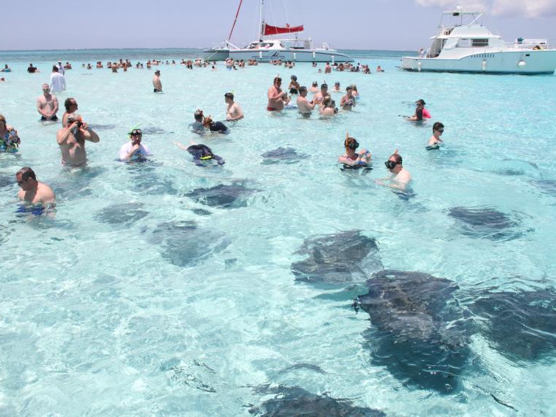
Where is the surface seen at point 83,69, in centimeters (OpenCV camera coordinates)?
(-2048, -1462, 4217)

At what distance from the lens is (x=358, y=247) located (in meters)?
5.96

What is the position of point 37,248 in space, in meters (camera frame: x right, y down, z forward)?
(-3.56, 0.59, 5.91)

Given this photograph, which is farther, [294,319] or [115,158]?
[115,158]

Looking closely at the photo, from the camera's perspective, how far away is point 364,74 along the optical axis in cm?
3722

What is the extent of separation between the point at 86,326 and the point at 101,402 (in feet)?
3.69

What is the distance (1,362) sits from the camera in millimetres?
3861

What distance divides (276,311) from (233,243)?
184cm

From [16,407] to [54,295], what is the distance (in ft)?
5.56

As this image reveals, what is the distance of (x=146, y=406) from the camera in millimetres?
3463

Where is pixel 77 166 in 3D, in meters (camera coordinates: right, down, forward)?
(-4.61, -0.96, 9.21)

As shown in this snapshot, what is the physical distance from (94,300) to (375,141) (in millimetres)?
9897

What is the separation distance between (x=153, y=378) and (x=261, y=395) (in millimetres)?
1042

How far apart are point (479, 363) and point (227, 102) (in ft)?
39.4

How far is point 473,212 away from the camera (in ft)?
24.6

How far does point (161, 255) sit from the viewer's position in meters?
5.83

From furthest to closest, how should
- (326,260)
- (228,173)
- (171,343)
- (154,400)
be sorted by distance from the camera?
(228,173)
(326,260)
(171,343)
(154,400)

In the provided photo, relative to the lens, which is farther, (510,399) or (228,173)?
(228,173)

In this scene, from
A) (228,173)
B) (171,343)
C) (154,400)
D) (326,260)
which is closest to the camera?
(154,400)

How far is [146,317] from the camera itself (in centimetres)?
455

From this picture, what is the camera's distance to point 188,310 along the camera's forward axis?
472 centimetres

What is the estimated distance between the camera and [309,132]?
1334cm

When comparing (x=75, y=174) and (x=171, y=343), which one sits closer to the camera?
(x=171, y=343)
